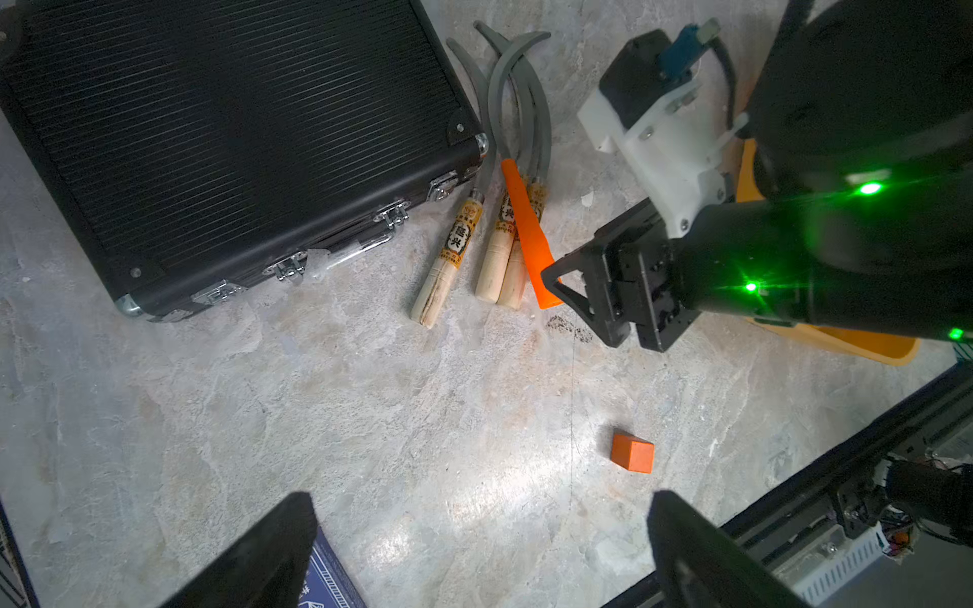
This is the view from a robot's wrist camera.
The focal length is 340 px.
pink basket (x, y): not in this picture
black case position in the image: (227, 138)
